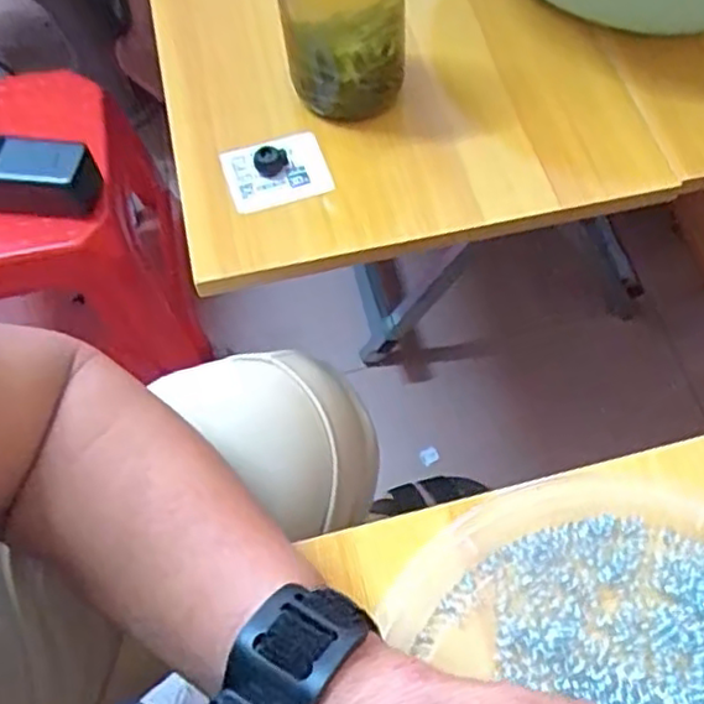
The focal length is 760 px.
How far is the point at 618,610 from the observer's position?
0.328 meters

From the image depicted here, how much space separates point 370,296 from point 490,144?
1.225 ft

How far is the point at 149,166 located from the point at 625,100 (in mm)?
633

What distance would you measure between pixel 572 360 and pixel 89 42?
77.9 centimetres

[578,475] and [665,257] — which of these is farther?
[665,257]

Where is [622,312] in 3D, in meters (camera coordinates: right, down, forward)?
(0.350, -0.051, 0.945)

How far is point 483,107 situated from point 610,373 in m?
0.596

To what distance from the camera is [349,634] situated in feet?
0.842

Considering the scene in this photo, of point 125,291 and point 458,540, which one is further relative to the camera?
point 125,291

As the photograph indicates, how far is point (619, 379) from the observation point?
1.004 m

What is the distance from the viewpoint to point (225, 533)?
295mm

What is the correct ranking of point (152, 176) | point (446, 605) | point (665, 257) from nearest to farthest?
point (446, 605)
point (665, 257)
point (152, 176)

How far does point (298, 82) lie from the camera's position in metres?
0.467

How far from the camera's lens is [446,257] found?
0.815 meters

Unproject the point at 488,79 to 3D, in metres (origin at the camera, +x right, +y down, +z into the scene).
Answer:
(0.092, -0.183, 0.503)

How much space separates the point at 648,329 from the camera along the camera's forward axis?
3.157ft

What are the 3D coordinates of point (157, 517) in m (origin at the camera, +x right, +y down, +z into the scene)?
(-0.073, 0.063, 0.301)

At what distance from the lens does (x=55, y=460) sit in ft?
1.029

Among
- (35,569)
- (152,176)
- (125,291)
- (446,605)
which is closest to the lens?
(446,605)

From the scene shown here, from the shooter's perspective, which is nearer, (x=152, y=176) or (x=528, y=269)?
(x=528, y=269)

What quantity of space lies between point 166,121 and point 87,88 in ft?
1.499

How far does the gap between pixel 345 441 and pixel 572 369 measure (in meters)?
0.631

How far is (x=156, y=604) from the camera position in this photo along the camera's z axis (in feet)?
0.971
